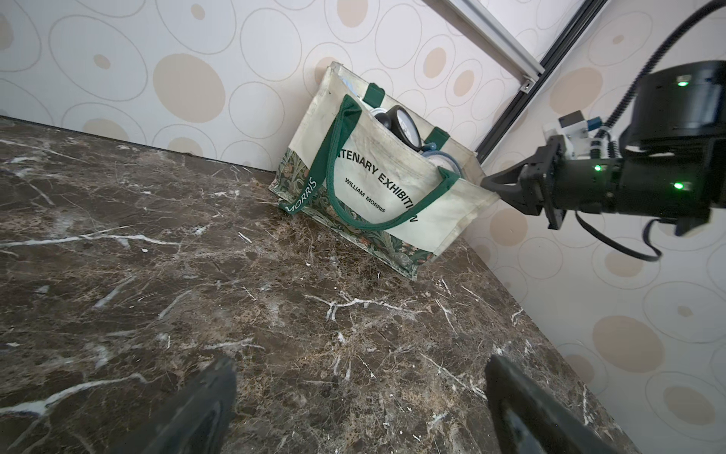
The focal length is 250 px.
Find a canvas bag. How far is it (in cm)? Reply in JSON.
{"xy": [399, 205], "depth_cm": 41.2}
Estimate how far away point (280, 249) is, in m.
0.405
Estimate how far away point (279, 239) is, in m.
0.420
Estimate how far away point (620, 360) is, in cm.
53.7
